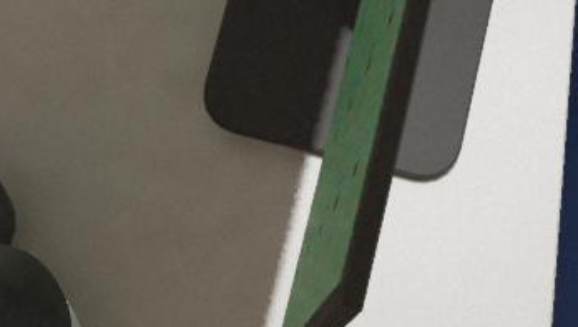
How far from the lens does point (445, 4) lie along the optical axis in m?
0.91

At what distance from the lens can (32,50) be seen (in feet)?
2.90

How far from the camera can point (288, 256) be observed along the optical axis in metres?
0.87

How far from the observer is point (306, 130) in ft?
2.88

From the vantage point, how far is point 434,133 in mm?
884

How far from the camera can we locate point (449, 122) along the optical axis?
88.7 centimetres

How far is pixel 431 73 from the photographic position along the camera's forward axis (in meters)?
0.89

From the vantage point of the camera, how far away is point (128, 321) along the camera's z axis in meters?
0.85
